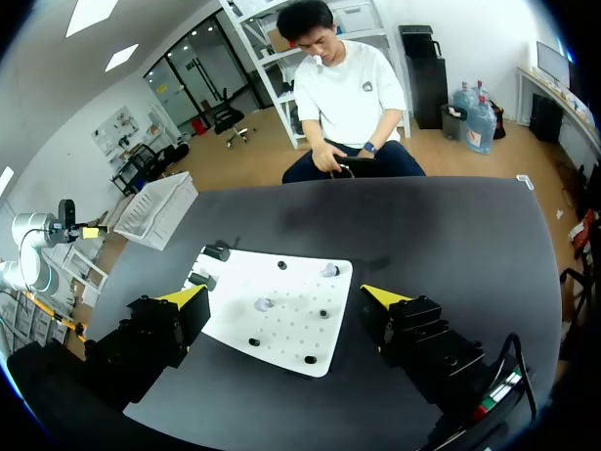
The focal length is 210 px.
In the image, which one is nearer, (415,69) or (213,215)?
(213,215)

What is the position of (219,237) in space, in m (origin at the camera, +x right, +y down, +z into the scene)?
(-0.170, 0.026, 0.414)

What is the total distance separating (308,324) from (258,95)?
3.97m

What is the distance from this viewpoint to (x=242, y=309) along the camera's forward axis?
282 mm

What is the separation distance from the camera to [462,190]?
0.905 feet

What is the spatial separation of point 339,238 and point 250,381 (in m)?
0.25

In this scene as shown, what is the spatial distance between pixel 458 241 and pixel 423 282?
8.6cm

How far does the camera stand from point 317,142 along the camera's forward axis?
719 mm

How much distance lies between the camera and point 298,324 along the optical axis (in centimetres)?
24.4

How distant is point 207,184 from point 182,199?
1.95 metres

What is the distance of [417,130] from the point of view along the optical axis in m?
1.58

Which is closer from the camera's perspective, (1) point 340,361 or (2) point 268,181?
(1) point 340,361

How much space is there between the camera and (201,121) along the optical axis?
3.78 metres

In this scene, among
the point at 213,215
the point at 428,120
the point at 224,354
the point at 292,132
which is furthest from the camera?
the point at 292,132

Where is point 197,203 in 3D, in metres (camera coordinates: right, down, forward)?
(-0.295, -0.060, 0.543)

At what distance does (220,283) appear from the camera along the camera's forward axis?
32.7 centimetres

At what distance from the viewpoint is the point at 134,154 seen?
2835 millimetres

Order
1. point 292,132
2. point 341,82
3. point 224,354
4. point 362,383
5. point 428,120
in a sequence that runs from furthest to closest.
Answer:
1. point 292,132
2. point 428,120
3. point 341,82
4. point 224,354
5. point 362,383

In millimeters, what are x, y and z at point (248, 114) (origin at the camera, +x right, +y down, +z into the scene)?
(-1012, -2192, 3604)

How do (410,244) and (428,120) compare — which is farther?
(428,120)

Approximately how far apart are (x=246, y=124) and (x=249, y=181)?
1866mm

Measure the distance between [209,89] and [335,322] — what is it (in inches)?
174.69

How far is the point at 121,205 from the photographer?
2717 millimetres
